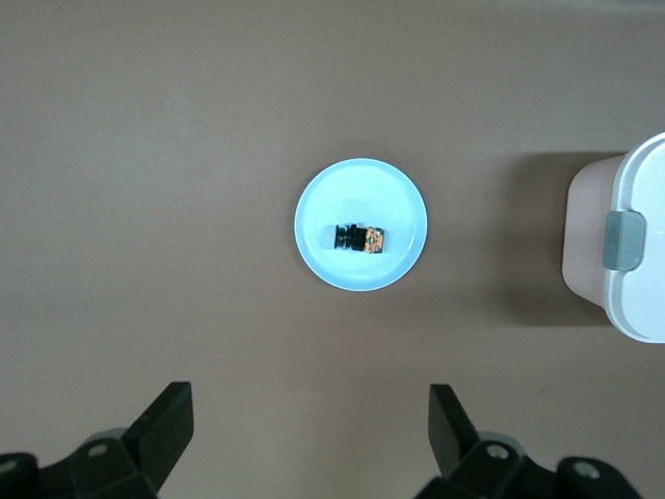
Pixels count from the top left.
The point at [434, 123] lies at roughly 567mm from the camera.
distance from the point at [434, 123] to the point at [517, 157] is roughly 131mm
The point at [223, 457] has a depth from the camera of 631mm.
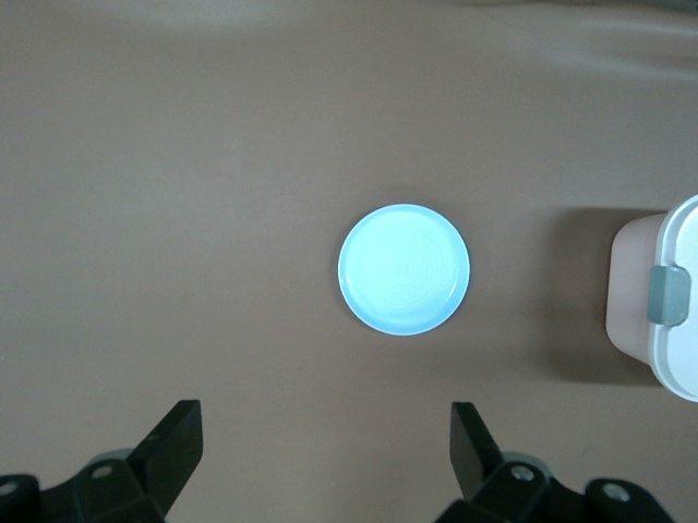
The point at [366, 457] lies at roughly 631mm from the camera.
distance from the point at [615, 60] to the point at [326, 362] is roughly 606mm
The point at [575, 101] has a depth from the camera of 606mm.
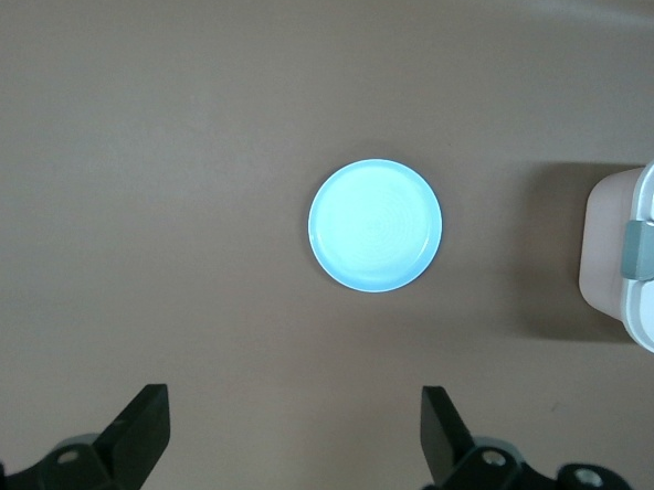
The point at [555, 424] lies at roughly 644mm from the camera.
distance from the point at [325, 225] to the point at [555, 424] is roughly 459mm
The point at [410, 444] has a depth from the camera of 647mm.
